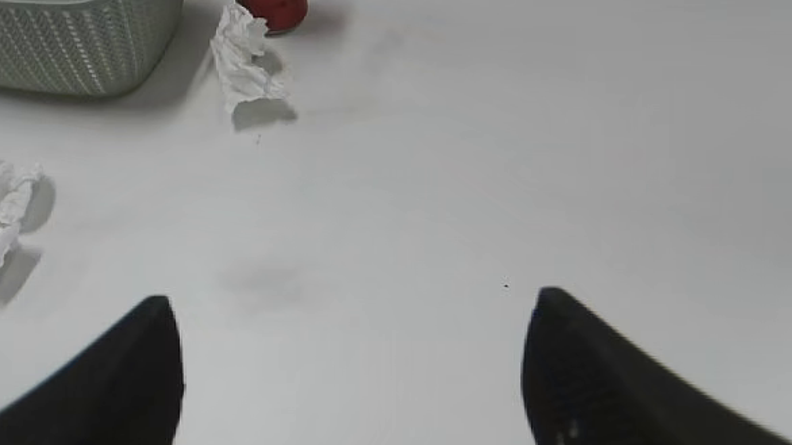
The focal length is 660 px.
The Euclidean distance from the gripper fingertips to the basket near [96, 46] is 39.2 centimetres.
